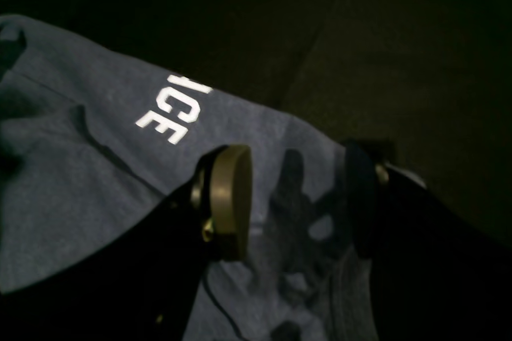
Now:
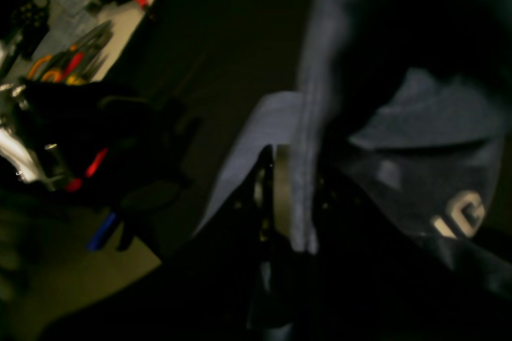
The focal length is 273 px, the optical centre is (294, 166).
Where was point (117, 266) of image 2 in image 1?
out of view
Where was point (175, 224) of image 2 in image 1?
out of view
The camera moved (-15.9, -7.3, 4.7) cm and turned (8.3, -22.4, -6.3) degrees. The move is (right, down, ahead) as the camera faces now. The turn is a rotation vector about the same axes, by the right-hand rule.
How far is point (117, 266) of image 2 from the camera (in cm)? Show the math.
Same point in image 1: out of view, so can't triangulate
Depth ≈ 31.8 cm
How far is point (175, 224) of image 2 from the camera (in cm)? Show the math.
Same point in image 1: out of view, so can't triangulate
Depth ≈ 30.8 cm
